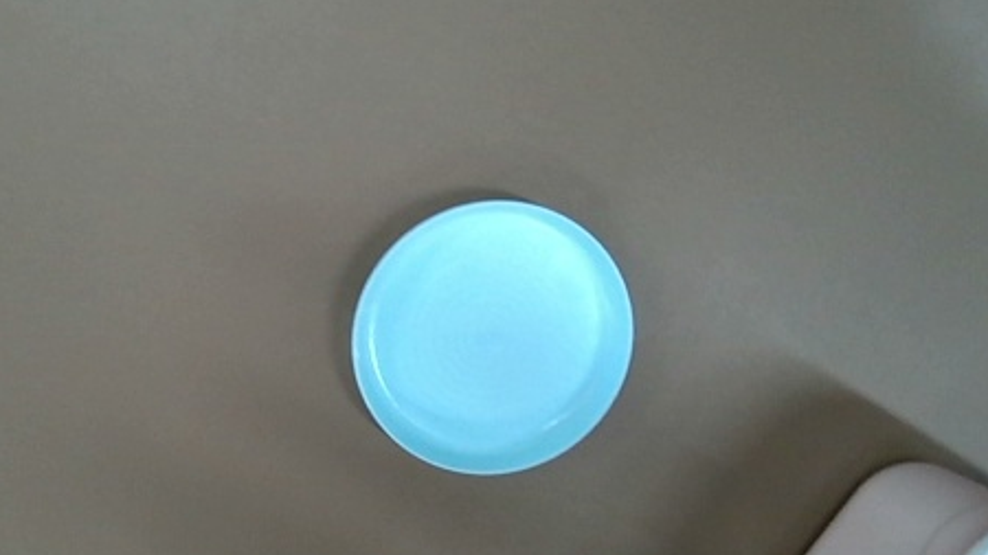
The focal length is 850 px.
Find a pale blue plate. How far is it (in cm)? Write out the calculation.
Position in the image: (492, 316)
Edges: (392, 438), (592, 238)
Size in the image = sqrt((592 - 392)**2 + (438 - 238)**2) = 283 px
Physical size ~ 18.7 cm
Distance from the camera = focal length * physical size / size in the image = 850 * 18.7 / 283 = 56.2 cm
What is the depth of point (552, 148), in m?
0.546
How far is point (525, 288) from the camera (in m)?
0.564
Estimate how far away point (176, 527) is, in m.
0.599
